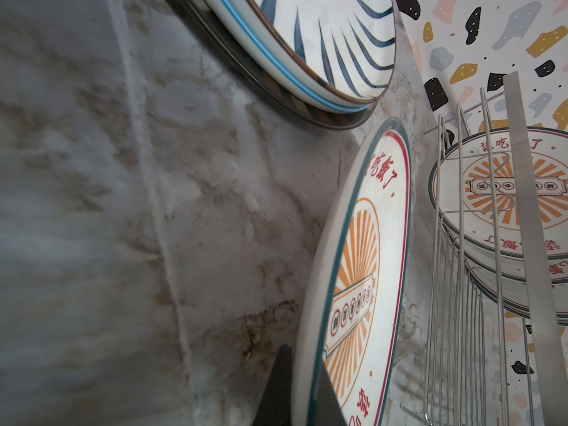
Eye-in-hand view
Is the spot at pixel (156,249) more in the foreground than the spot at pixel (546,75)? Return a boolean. True
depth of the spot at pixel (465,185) 30.0 cm
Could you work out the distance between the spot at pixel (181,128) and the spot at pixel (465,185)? 34.0 cm
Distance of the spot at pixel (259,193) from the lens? 13.7 cm
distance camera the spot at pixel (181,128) 11.3 cm
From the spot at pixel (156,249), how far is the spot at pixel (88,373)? 4.3 cm
